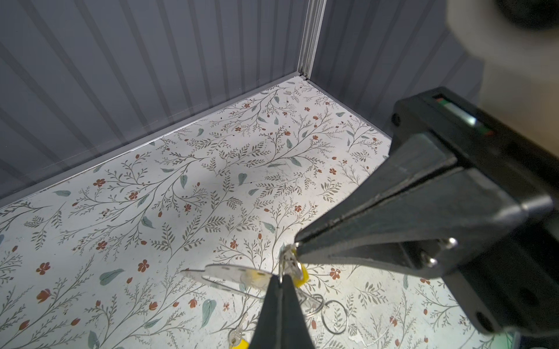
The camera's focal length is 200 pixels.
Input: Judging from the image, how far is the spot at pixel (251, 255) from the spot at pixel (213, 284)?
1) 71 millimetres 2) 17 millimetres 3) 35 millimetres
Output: 1)
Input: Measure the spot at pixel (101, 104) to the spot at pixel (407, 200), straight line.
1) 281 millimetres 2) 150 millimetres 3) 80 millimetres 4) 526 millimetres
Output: 4)
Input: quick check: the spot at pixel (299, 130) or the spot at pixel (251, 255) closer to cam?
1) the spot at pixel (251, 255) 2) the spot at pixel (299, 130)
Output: 1)
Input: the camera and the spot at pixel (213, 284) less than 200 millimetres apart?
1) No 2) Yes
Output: 1)
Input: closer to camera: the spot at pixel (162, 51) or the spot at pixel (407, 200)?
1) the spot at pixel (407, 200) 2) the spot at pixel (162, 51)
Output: 1)
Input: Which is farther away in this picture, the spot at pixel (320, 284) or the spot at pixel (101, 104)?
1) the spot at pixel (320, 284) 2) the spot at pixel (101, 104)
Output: 2)
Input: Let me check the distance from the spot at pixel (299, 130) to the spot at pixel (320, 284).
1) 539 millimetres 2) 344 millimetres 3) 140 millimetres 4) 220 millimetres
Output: 2)
